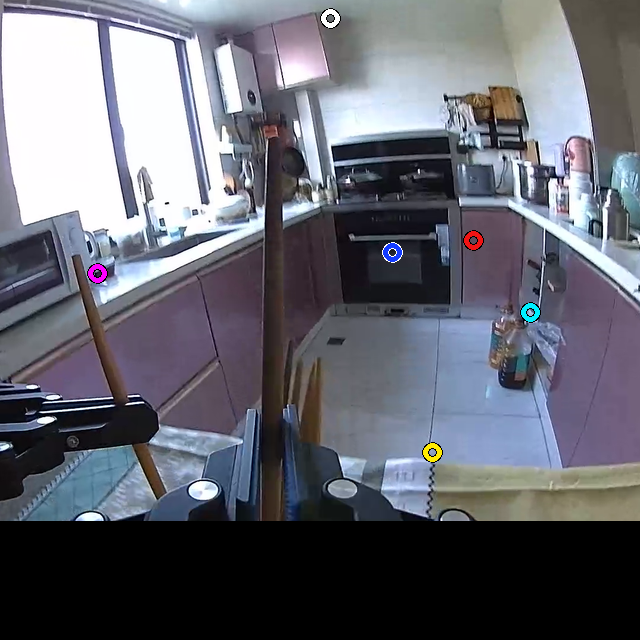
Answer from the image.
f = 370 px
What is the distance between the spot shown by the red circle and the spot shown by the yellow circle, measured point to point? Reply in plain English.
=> It comes to 1.40 m.
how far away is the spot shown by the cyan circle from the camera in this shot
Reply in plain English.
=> About 1.66 m from the camera.
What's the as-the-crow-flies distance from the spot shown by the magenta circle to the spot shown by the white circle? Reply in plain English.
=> I'd say 2.65 m.
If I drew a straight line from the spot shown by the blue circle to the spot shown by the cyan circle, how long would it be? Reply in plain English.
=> It comes to 1.00 m.
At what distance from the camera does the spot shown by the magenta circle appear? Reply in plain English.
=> I'd estimate 1.05 m.
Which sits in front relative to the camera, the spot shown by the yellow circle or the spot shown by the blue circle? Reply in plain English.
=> Looks like the spot shown by the yellow circle.
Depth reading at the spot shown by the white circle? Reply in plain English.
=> 2.53 m or so.
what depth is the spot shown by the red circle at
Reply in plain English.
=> 2.19 m, roughly.
